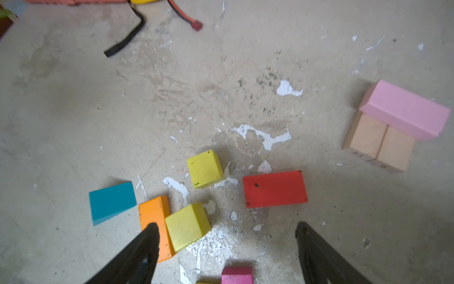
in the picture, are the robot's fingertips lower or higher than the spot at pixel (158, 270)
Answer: Higher.
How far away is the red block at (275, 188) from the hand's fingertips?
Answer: 82 mm.
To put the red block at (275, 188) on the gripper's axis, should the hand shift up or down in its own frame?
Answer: Down.
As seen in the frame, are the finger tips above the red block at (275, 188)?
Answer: No.
